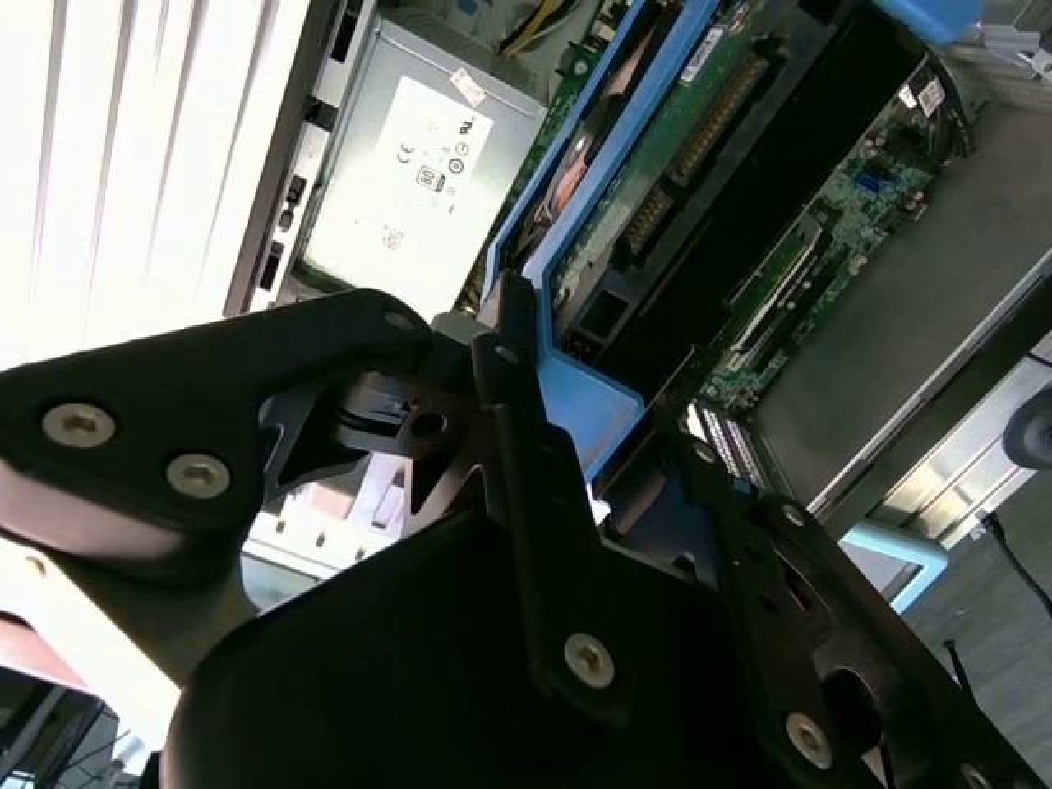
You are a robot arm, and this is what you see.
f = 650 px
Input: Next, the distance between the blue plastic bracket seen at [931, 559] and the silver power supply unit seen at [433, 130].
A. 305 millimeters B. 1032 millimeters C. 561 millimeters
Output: C
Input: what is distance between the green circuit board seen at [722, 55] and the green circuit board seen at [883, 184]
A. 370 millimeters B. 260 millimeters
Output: A
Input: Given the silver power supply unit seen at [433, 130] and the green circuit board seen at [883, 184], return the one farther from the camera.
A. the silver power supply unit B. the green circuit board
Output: B
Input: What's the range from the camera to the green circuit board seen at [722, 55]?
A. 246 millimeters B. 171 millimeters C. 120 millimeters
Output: C
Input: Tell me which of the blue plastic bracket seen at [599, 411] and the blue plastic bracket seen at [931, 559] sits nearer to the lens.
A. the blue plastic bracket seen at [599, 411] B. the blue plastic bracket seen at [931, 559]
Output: A
